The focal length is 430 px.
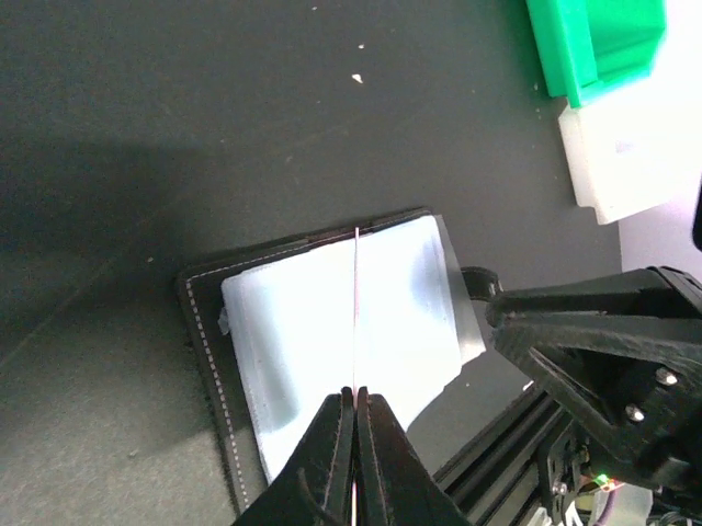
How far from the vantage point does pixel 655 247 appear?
60.5 centimetres

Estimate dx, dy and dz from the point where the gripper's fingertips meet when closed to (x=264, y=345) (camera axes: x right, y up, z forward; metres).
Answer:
(-0.032, 0.005, 0.059)

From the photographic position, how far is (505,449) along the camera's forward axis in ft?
1.043

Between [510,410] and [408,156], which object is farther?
[510,410]

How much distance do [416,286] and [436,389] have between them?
6.1 cm

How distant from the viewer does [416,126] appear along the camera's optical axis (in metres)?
0.249

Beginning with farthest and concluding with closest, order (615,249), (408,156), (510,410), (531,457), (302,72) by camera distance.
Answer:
(615,249) → (531,457) → (510,410) → (408,156) → (302,72)

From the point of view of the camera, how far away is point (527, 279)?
0.352m

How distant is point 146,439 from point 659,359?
0.185m

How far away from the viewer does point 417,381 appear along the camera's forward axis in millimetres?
223

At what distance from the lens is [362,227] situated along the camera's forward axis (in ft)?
0.693

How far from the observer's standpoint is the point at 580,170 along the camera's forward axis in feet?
1.374

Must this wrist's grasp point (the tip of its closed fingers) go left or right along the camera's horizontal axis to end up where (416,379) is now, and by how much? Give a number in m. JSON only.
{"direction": "right", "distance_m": 0.032}

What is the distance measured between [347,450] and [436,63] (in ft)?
0.850

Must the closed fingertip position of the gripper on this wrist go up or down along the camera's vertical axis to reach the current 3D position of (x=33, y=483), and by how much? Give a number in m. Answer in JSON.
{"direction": "down", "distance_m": 0.026}

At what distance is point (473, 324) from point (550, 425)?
178 millimetres

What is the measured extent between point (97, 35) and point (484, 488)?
32.2cm

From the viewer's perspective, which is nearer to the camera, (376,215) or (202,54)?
(202,54)

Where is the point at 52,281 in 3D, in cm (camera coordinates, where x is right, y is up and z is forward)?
(-8.4, -0.4, 12.0)

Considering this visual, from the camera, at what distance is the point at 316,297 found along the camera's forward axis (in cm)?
17.6

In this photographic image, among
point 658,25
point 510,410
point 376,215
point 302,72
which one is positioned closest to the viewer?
point 302,72

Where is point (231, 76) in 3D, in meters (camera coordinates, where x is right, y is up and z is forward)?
(-0.046, 0.073, 0.164)

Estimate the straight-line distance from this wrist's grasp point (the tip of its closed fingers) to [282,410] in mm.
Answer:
73

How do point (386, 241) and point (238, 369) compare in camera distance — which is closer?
point (238, 369)

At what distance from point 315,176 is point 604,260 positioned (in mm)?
465

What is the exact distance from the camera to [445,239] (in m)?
0.265

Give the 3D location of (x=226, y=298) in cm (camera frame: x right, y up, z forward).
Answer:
(-4.3, -1.1, 14.9)
